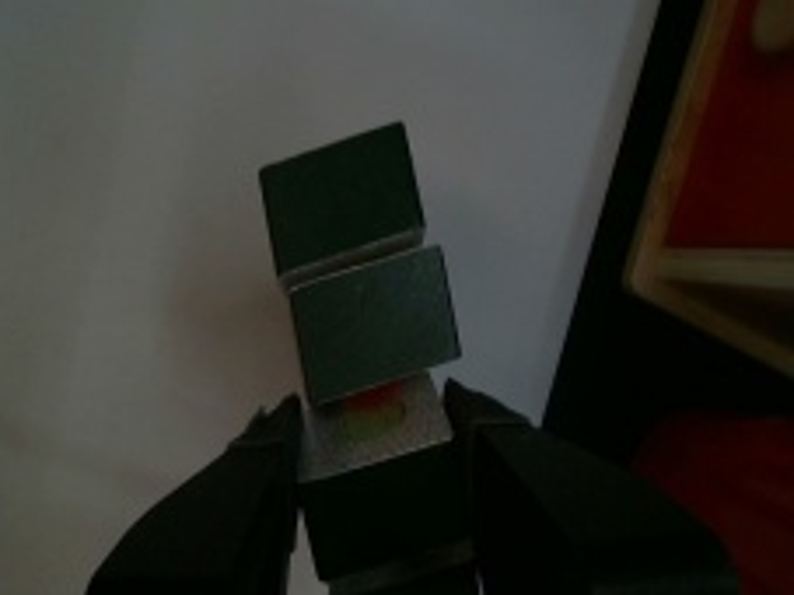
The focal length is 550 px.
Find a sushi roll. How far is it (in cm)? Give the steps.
Position in the image: (365, 309)
Edges: (299, 349), (449, 301)
Apparent size = √((449 − 299)² + (349 − 301)²) = 157 px
True size ≈ 3.2 cm
Depth = focal length × true size / apparent size = 550 × 3.2 / 157 = 11.2 cm
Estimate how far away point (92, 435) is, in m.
0.212
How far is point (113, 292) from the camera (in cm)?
20.7
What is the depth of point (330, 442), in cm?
11.4
